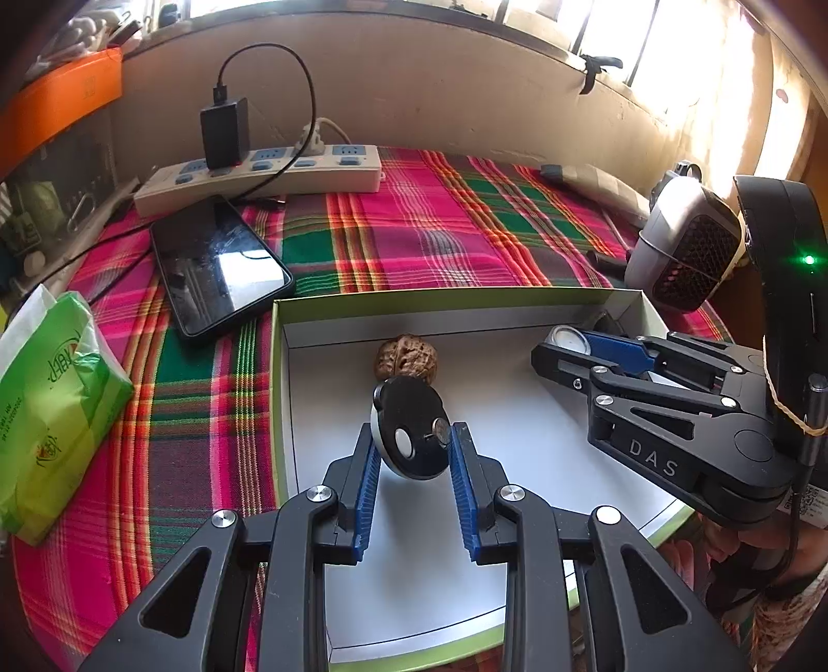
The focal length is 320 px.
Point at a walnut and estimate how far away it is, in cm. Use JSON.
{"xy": [403, 355], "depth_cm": 13.5}
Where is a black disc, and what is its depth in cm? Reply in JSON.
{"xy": [407, 405], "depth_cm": 11.4}
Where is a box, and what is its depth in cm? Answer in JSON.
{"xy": [415, 605], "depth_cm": 9.6}
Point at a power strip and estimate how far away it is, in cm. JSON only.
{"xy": [346, 166], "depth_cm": 24.5}
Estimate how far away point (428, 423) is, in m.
0.118
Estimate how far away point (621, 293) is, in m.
0.187
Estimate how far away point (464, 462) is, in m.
0.092
